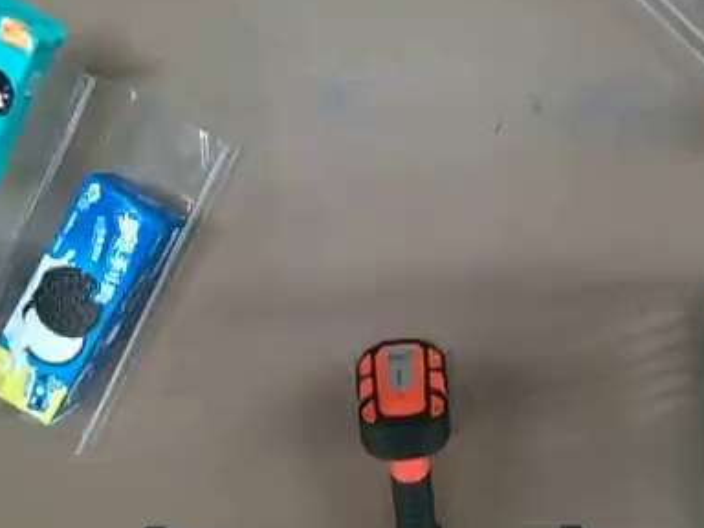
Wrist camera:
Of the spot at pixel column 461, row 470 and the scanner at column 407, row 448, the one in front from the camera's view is the scanner at column 407, row 448.
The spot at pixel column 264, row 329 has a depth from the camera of 593 mm.
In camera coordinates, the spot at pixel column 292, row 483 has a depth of 611 mm.
